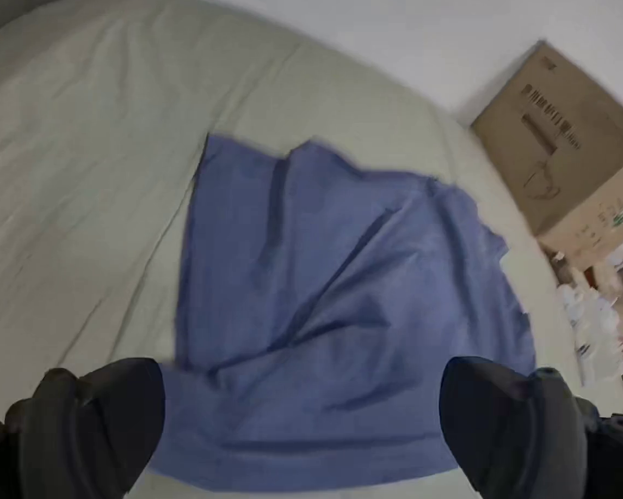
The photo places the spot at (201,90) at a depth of 17 inches.
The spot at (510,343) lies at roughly 17 inches from the camera.
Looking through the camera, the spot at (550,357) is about 19 inches away.
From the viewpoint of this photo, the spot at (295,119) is 19 inches away.
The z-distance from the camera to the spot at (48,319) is 7 inches.
